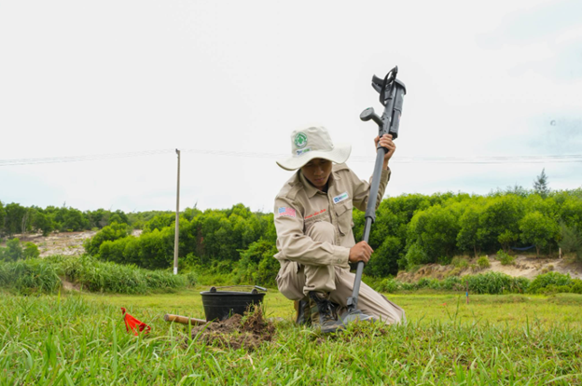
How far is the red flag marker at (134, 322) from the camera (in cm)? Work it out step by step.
Edges: (120, 308), (150, 329)
Actual size across the line of sight ≈ 22.4 cm
Apparent size = √((150 − 120)² + (329 − 308)²) = 37 px
Focal length ≈ 440 px
Distance from the camera = focal length × actual size ÷ apparent size = 440 × 22.4 ÷ 37 = 266.4 cm
